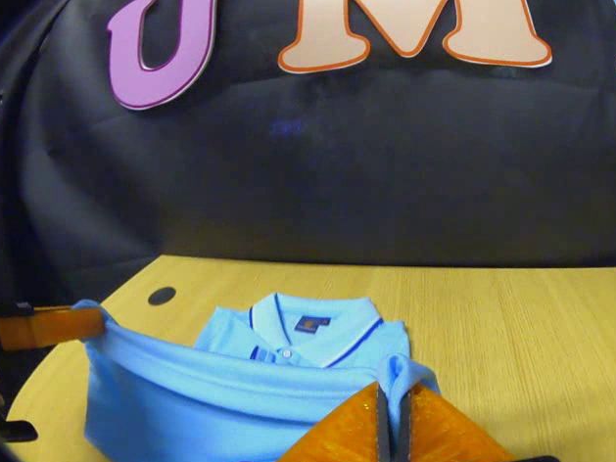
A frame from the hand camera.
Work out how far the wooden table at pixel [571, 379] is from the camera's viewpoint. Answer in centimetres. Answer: 18 centimetres
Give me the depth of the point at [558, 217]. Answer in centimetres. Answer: 35 centimetres
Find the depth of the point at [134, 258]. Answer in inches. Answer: 24 inches
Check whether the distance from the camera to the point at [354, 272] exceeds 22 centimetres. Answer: yes
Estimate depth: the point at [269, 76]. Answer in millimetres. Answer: 381 millimetres
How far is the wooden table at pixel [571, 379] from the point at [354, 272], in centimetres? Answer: 34 centimetres
